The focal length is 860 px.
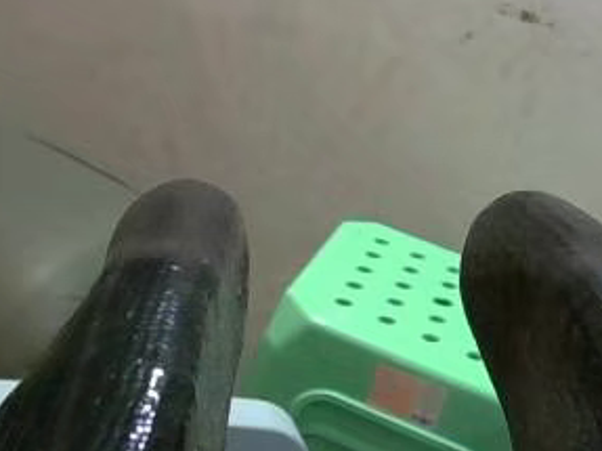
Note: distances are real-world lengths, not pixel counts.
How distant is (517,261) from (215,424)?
3.5 centimetres

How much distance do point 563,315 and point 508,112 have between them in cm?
89.4

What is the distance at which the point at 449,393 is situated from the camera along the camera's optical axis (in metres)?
0.702

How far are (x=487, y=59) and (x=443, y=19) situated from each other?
6.9 centimetres

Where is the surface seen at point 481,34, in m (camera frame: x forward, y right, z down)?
(0.930, 0.200, -0.213)

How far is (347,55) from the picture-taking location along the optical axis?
1.017 meters

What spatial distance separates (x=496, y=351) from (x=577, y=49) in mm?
860

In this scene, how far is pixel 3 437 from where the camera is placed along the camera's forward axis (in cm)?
6.3

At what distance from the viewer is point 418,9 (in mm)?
959

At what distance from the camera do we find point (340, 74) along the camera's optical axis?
1.026m

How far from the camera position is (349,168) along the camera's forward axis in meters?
1.048

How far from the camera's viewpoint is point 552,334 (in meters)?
0.078

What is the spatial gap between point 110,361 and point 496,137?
0.921 metres

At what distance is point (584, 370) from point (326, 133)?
3.248 feet

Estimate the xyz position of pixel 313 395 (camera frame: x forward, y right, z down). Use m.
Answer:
(0.731, 0.011, 0.142)

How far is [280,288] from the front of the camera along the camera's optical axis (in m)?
1.139

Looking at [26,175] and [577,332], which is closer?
[577,332]

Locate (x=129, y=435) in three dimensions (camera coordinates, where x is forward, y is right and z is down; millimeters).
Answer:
(60, -12, 14)

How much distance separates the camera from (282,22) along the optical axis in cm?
105.3
